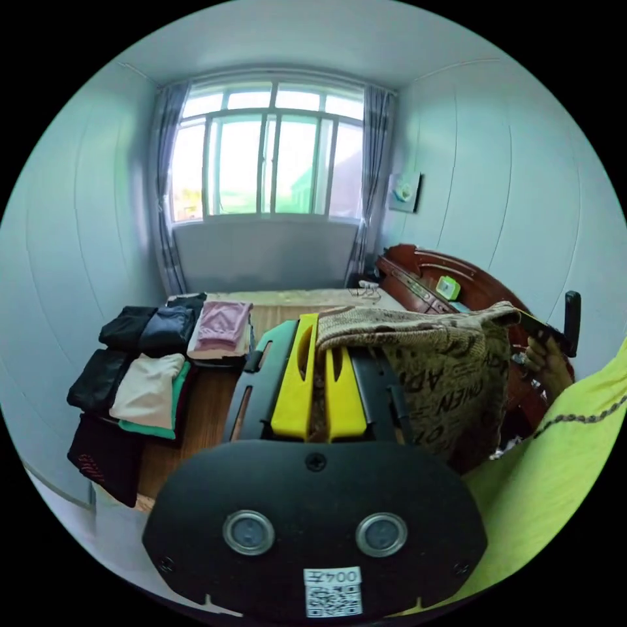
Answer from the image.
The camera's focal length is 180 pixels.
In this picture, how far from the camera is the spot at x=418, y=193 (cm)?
156 cm from the camera.
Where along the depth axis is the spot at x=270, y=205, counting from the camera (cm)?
202 cm.
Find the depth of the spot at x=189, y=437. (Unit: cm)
The depth is 62 cm.
